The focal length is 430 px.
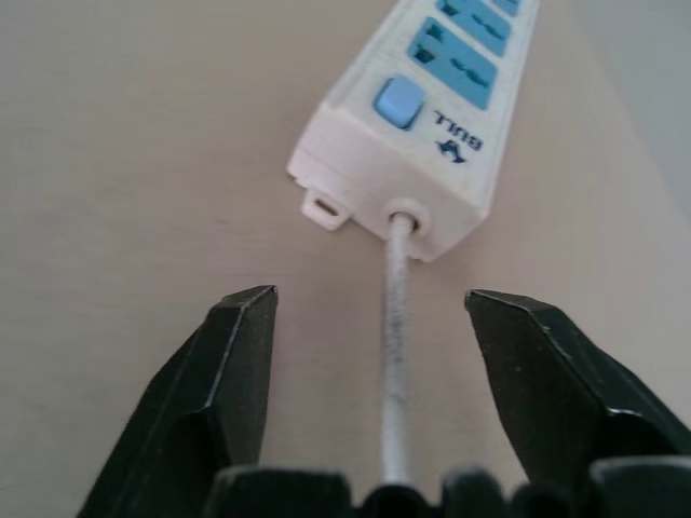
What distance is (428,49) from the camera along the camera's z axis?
147mm

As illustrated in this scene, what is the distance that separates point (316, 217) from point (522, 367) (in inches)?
3.23

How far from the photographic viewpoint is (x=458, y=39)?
0.159 metres

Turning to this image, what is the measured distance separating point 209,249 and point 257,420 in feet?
0.180

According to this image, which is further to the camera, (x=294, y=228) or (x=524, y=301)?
(x=294, y=228)

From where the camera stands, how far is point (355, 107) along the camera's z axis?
0.118 m

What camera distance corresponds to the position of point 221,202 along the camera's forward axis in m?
0.124

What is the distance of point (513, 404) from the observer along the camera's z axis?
80 mm

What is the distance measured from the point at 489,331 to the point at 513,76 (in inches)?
4.93

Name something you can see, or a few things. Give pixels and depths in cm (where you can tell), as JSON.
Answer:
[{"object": "cord", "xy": [395, 334]}, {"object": "blue switch", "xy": [395, 101], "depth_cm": 12.0}]

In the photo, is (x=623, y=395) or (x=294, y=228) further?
(x=294, y=228)

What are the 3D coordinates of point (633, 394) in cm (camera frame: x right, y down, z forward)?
(4.2, 2.0, 6.1)

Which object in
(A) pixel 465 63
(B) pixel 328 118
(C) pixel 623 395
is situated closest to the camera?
(C) pixel 623 395

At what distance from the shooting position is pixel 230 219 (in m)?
0.123

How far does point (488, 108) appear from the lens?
0.150 m

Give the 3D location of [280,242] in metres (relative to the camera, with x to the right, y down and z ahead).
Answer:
(-0.018, -0.005, 0.128)

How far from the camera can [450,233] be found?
13.1 cm

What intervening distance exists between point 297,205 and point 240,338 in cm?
7.2
